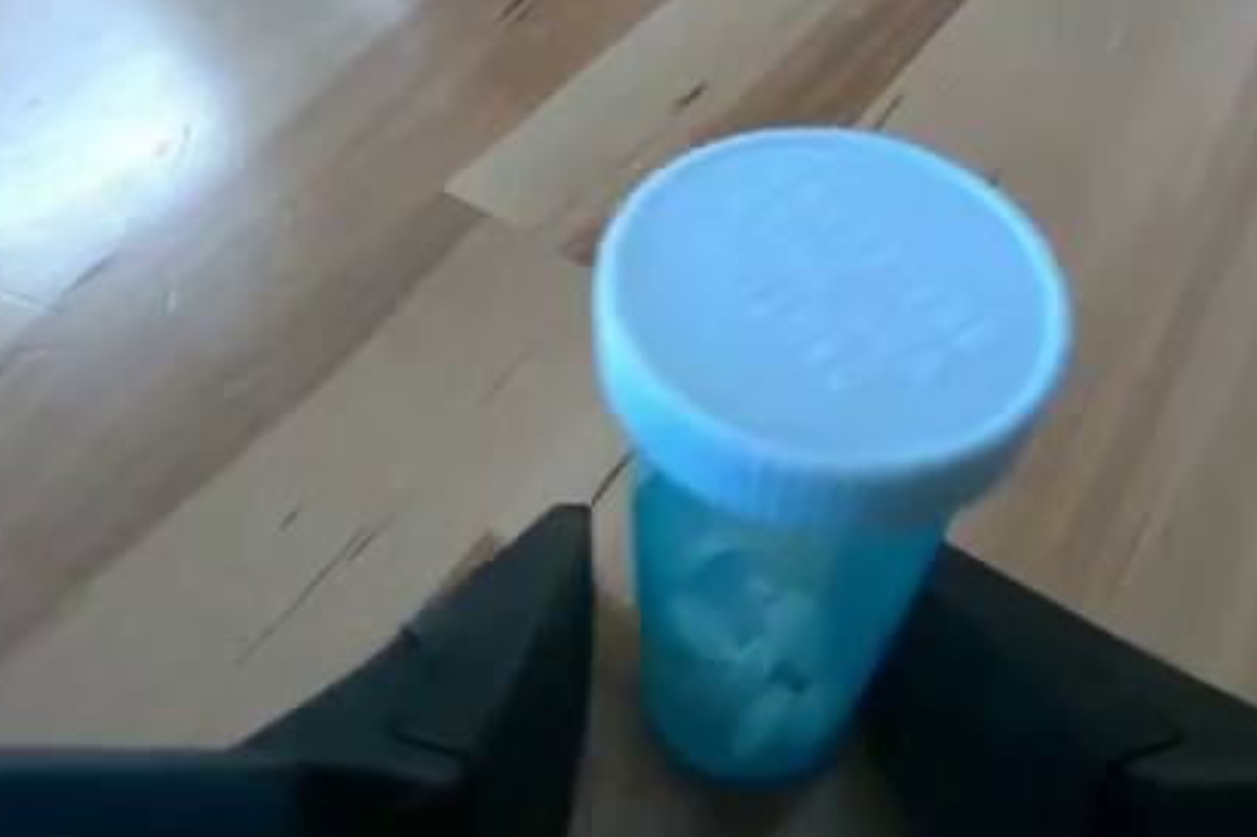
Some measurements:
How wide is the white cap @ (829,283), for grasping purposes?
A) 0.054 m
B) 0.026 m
B)
